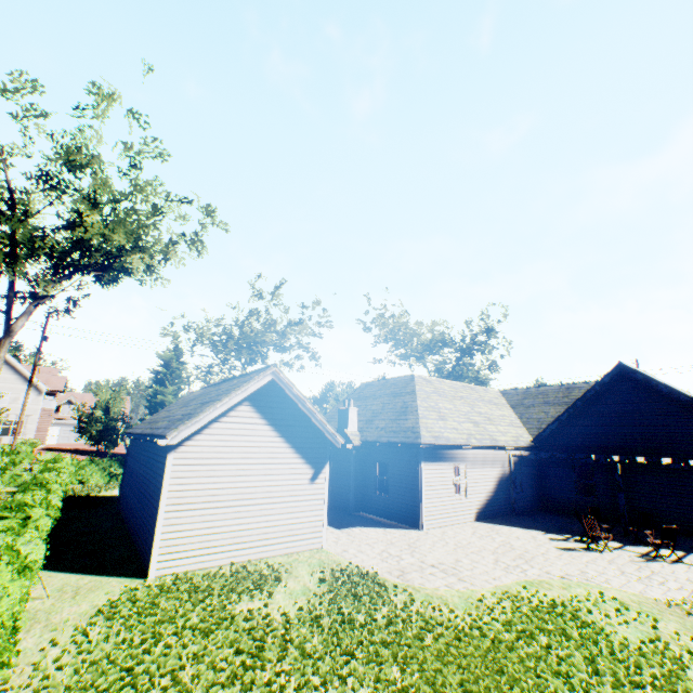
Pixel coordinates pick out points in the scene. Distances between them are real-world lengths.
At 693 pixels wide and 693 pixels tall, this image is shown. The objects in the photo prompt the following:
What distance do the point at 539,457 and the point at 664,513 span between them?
17.7 ft

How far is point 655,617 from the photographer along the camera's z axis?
7.41 meters

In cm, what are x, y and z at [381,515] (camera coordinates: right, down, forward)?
(165, 796, 1628)

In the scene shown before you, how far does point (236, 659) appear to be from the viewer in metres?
5.64

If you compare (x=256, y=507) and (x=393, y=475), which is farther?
(x=393, y=475)

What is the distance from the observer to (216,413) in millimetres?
9812

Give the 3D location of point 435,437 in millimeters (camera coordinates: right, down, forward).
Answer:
(4079, 4178, 15820)

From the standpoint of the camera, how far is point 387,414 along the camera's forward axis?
19422mm

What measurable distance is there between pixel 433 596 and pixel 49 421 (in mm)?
53355

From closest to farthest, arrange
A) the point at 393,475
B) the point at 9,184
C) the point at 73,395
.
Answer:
the point at 393,475 < the point at 9,184 < the point at 73,395

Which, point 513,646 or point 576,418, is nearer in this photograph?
point 513,646

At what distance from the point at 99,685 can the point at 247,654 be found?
2.07 meters

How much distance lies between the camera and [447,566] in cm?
1018

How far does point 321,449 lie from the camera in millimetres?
12172

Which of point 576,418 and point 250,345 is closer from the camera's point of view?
point 576,418

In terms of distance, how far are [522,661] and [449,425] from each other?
12.4m

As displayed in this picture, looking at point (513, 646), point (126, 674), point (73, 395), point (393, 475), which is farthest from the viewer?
point (73, 395)

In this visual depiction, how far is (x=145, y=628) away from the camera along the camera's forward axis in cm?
636

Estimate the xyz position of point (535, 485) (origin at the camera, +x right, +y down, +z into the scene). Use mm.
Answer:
(10906, 8031, 20000)

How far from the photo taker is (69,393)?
56.6 meters

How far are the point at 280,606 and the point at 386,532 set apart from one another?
723 centimetres

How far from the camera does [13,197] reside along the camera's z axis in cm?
1842

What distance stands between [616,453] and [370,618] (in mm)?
16953
